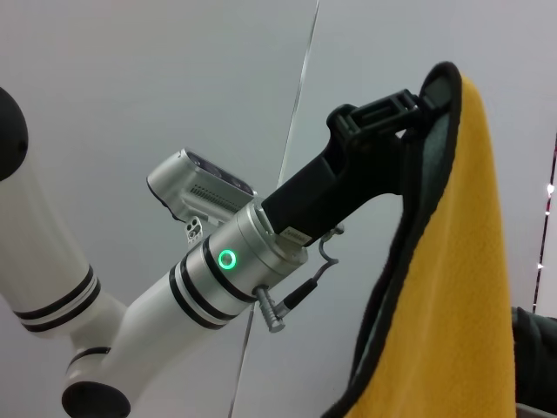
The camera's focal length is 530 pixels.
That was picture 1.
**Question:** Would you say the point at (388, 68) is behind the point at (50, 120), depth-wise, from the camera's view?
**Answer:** yes

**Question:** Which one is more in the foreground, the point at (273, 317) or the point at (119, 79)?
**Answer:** point at (273, 317)

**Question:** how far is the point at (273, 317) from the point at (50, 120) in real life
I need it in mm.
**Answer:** 389

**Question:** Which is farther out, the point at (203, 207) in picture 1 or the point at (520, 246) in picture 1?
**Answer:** point at (520, 246) in picture 1

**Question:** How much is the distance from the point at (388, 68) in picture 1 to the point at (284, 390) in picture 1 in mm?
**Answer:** 429

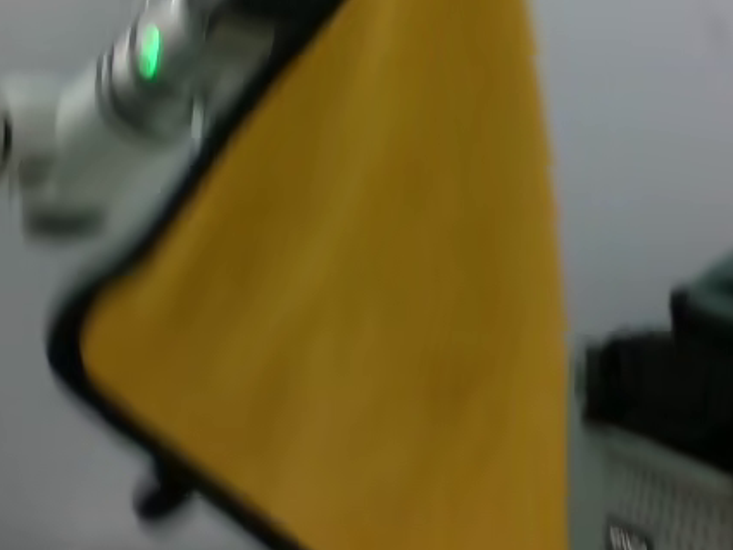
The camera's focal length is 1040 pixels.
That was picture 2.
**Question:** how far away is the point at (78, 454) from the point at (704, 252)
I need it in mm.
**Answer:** 431

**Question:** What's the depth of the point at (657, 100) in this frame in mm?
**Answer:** 692

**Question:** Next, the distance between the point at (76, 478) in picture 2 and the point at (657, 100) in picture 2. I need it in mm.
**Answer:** 448

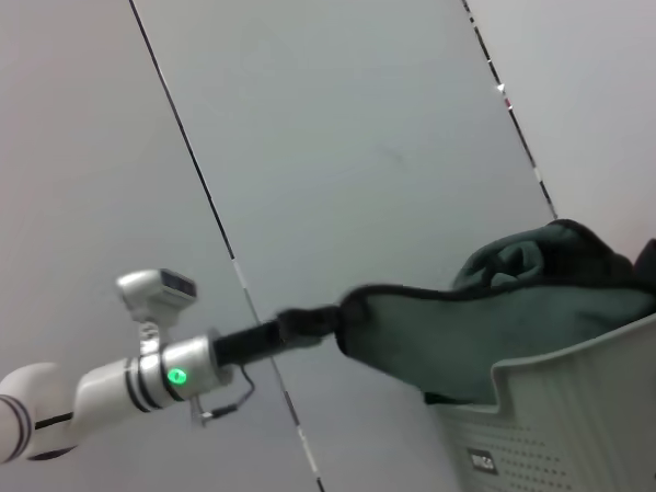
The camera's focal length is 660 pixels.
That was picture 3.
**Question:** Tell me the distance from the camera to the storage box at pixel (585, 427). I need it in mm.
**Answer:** 431

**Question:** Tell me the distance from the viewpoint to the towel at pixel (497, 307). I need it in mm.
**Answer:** 537

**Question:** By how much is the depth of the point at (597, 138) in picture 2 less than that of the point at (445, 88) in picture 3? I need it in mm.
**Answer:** 113

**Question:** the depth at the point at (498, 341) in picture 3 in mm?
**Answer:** 534

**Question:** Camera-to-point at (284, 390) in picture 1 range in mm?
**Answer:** 636

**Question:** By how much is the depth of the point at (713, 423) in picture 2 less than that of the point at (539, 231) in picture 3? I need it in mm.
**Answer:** 231

